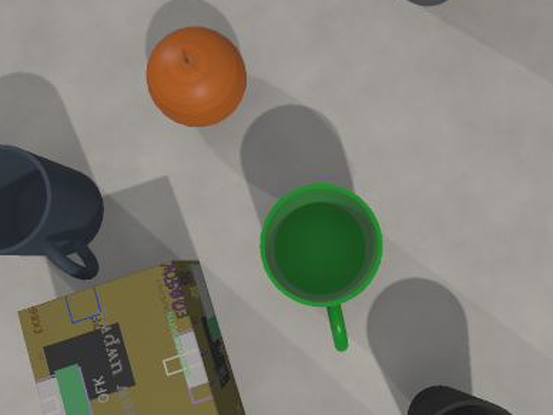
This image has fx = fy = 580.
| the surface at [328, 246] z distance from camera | 0.486 meters |
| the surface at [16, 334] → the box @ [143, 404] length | 0.169 meters |
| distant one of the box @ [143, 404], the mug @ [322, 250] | The mug |
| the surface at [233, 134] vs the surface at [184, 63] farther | The surface at [233, 134] |
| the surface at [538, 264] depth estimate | 0.477 meters |
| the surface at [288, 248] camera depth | 0.488 meters |
